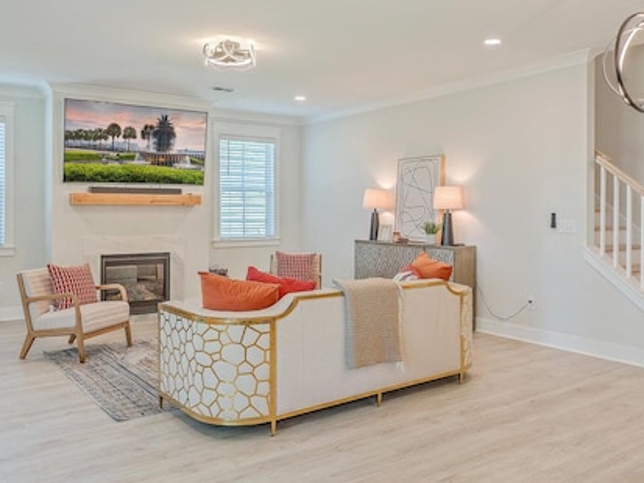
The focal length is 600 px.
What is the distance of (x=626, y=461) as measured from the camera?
3.04 metres

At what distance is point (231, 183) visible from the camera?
8.57 m

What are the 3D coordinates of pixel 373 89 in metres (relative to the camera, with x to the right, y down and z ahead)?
(0.60, -1.77, 6.82)

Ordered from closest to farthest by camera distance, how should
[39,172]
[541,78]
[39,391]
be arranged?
[39,391] < [541,78] < [39,172]

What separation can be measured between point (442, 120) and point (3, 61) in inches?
177

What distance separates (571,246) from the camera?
532 cm

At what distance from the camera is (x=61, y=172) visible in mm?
6844

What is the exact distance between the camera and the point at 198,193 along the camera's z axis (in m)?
7.74

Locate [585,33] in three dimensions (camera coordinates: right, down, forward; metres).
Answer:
(2.09, -1.65, 4.54)

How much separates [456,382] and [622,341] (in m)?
1.62

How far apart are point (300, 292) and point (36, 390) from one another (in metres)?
2.17

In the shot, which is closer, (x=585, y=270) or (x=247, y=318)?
(x=247, y=318)

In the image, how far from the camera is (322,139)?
869cm

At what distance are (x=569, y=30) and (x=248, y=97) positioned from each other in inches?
164

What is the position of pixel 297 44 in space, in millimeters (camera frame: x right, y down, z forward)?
(-211, -1687, 5022)

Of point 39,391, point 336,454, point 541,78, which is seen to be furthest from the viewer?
point 541,78

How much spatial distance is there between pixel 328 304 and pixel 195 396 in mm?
943

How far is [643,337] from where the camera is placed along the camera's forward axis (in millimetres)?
4798

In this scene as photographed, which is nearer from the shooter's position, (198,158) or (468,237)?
(468,237)

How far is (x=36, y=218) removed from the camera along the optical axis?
23.9 ft

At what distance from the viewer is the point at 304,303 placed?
3575mm

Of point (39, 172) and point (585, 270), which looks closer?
point (585, 270)

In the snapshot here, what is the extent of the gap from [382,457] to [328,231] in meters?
5.57
